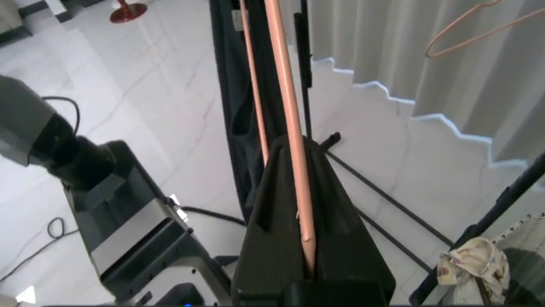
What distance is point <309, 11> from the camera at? 1.697 meters
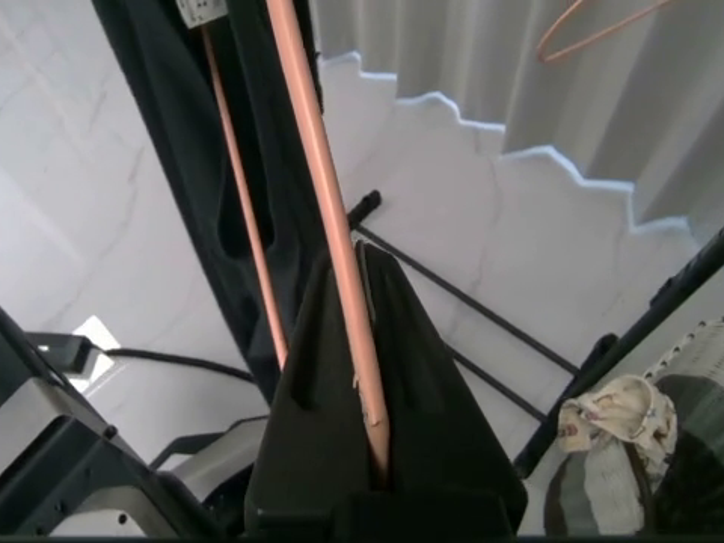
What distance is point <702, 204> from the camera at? 1.273 meters
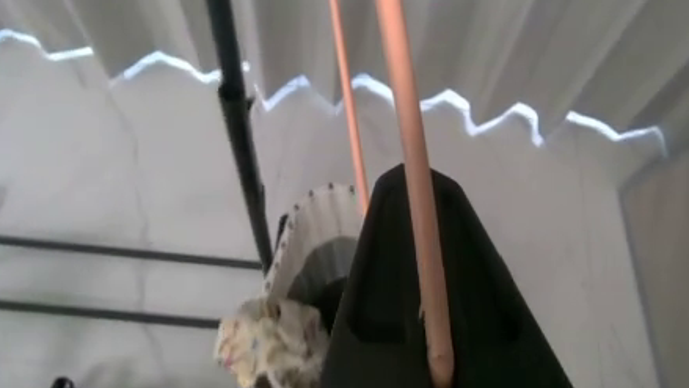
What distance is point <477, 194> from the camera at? 1.308 meters
